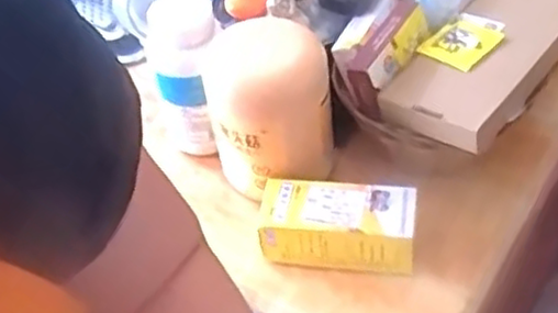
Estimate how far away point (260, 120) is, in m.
0.65
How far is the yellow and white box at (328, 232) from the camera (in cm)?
68.1
